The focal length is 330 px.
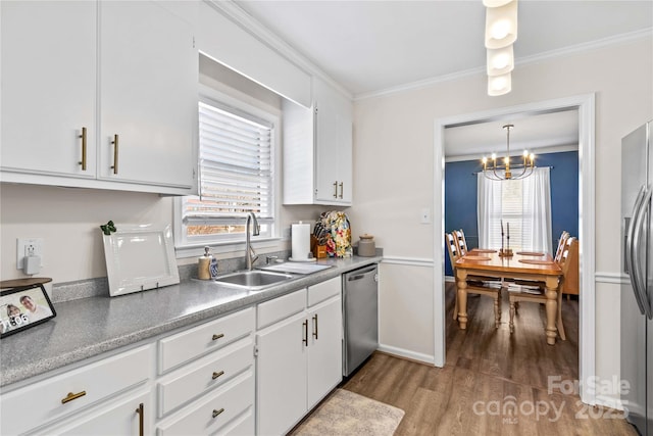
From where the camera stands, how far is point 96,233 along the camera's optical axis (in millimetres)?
1514

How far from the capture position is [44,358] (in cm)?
87

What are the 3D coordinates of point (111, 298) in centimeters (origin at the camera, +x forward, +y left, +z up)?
(145, 95, -36)

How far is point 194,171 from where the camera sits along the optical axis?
1.66 metres

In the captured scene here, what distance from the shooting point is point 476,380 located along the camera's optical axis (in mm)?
2506

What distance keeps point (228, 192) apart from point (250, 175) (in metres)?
0.26

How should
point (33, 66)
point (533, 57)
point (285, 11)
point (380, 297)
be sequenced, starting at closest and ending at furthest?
point (33, 66) < point (285, 11) < point (533, 57) < point (380, 297)

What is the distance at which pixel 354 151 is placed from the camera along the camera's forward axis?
126 inches

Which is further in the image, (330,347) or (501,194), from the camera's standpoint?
(501,194)

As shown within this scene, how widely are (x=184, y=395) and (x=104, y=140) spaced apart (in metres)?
1.03

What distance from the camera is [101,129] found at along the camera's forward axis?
4.14 feet

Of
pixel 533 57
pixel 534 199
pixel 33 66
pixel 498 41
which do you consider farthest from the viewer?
pixel 534 199

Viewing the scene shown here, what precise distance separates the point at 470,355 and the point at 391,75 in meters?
2.54

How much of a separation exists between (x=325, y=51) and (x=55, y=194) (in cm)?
186

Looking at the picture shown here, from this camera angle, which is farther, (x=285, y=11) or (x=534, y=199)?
(x=534, y=199)

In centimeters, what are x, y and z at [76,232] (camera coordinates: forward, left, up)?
(144, 110, -6)

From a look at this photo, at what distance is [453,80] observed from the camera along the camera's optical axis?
2.73m

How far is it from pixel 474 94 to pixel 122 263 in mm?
2726

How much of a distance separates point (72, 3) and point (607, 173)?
300 cm

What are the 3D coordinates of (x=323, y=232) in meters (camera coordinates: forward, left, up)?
(2.88, 0.02, -0.13)

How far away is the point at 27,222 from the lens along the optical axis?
1301 mm

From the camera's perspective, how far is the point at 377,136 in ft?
10.1

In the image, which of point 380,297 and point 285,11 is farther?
point 380,297
